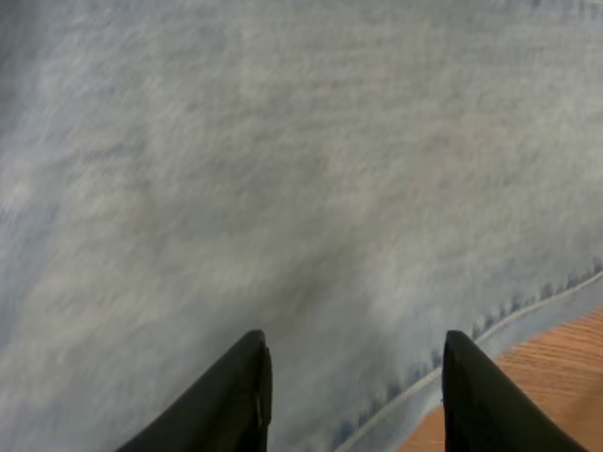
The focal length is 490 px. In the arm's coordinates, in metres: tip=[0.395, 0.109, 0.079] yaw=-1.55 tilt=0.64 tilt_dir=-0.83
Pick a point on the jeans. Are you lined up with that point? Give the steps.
Jeans: pixel (249, 121)
Spot straight below the gripper: (229, 263)
Gap right in the picture ≈ 0.007 m
Gap up in the picture ≈ 0.052 m
Picture right, in the arm's axes = (cos(yaw), sin(yaw)) = (cos(-1.55), sin(-1.55)) = (0.021, -1.000)
Picture up, in the arm's axes = (-sin(yaw), cos(yaw)) = (1.000, 0.021)
Move = gap right × picture right + gap up × picture up = 0.007 × (0.021, -1.000) + 0.052 × (1.000, 0.021) = (0.052, -0.006) m
New position = tip + move = (0.395, 0.109) + (0.052, -0.006) = (0.447, 0.103) m
Length of the move = √(0.052² + (-0.006)²) = 0.052 m
Lined up (within 0.02 m)? 0.052 ≥ 0.02, so no
